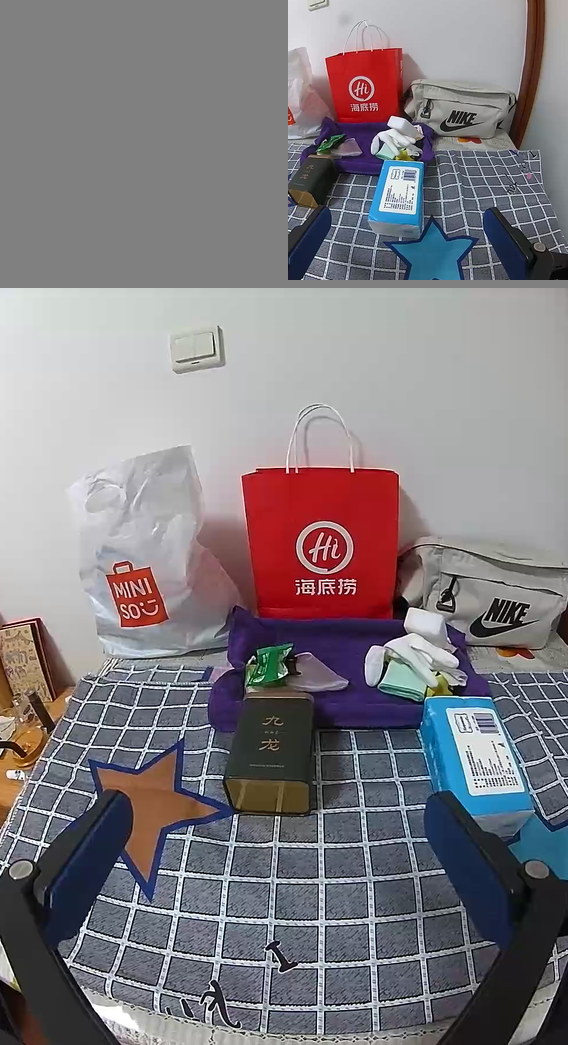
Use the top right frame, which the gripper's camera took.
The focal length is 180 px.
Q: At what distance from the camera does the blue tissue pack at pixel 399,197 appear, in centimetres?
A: 30.5
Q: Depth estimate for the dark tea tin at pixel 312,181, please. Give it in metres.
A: 0.309
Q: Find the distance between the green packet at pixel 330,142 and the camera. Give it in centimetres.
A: 46.7
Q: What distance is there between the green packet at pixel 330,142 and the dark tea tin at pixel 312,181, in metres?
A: 0.182
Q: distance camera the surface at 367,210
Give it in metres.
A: 0.335
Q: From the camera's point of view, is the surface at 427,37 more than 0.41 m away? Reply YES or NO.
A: YES
